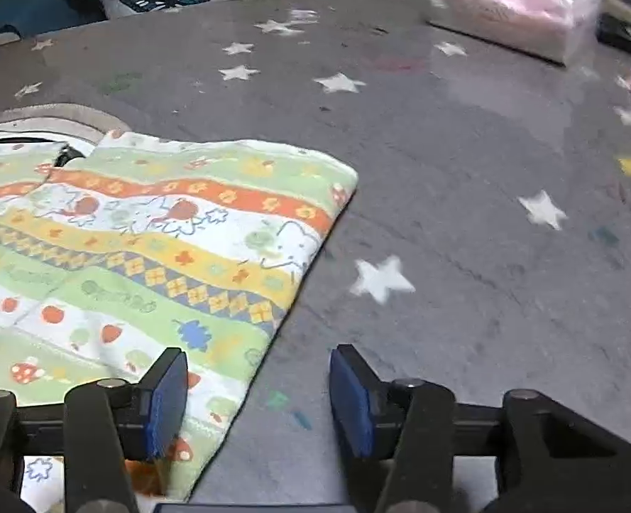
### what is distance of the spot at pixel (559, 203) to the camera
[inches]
9.2in

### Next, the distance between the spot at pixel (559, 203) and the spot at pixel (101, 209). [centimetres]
21.6cm

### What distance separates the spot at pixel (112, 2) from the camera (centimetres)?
125.5cm

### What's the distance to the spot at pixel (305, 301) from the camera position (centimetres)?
20.1cm

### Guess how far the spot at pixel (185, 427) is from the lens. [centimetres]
15.5cm

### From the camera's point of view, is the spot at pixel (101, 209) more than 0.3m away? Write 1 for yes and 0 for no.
0

